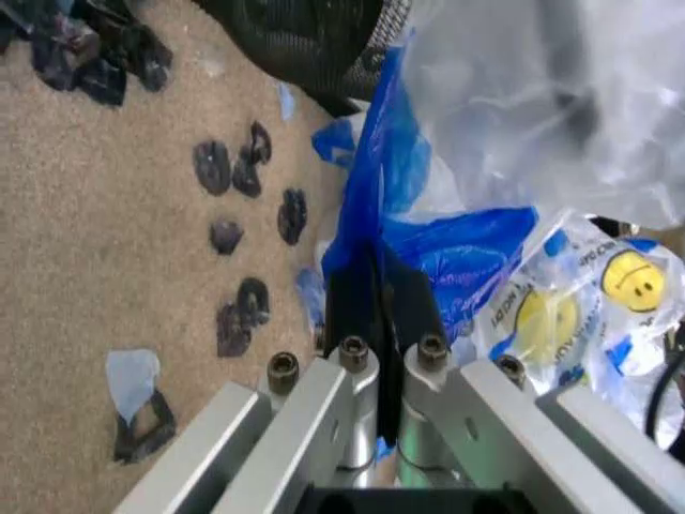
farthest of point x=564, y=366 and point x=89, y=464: point x=564, y=366
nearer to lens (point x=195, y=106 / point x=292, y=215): point x=195, y=106
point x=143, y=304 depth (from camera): 0.401 m
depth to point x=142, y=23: 0.425 m
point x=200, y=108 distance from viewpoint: 0.487 m
